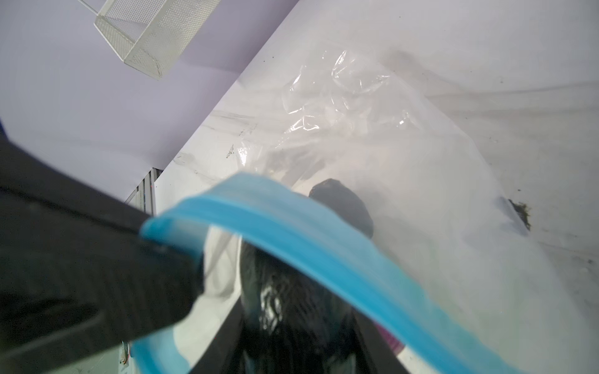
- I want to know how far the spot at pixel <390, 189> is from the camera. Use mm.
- Around 224 millimetres.
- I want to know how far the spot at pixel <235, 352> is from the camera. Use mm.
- Around 60 millimetres.
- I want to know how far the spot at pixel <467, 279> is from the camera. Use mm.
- Around 167 millimetres.
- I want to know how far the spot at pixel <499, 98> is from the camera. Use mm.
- Around 198 millimetres.
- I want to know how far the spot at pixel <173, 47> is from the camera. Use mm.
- Around 352 millimetres.
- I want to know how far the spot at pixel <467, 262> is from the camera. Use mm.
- Around 171 millimetres.
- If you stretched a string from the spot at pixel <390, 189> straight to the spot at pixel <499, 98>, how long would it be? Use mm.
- Around 125 millimetres.
